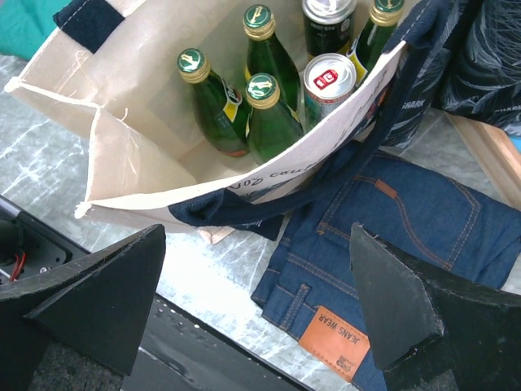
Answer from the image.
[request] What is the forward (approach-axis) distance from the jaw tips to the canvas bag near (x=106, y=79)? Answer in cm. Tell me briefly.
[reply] The canvas bag near (x=106, y=79): 16.2 cm.
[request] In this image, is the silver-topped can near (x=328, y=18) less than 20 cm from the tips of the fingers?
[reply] nope
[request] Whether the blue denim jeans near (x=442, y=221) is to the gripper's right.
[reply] yep
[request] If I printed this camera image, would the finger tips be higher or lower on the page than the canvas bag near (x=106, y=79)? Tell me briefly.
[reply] In the camera image, the finger tips appear lower than the canvas bag near (x=106, y=79).
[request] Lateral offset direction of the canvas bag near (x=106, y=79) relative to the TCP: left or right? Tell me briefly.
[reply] Left for the canvas bag near (x=106, y=79).
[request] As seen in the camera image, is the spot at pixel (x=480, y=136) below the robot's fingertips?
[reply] Nope.
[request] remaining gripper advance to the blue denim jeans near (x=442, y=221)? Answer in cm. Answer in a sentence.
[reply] It's 13.4 cm.
